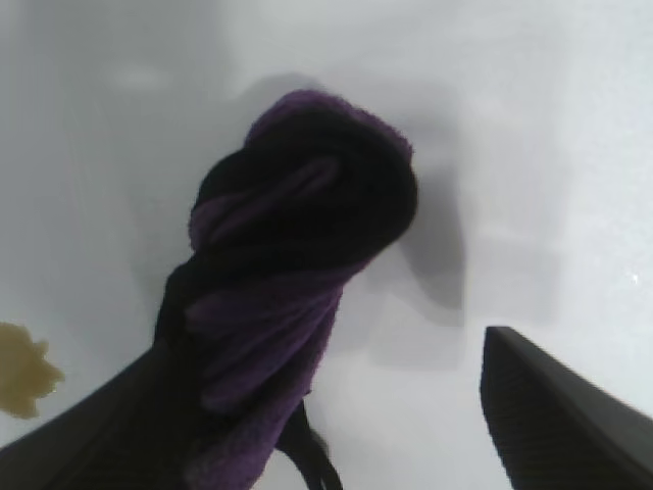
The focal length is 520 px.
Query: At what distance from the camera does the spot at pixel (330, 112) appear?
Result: The depth is 10.8 centimetres.
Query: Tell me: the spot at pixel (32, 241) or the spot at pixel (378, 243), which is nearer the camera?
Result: Pretty sure it's the spot at pixel (378, 243).
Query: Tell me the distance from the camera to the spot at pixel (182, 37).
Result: Its depth is about 13.4 centimetres.
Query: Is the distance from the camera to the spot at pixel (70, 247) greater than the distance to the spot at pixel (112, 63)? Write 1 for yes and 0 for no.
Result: 1
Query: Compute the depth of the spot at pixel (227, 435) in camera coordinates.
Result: It's 13.2 centimetres away.
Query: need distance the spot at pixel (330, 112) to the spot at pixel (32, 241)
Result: About 11.0 centimetres, straight-line.
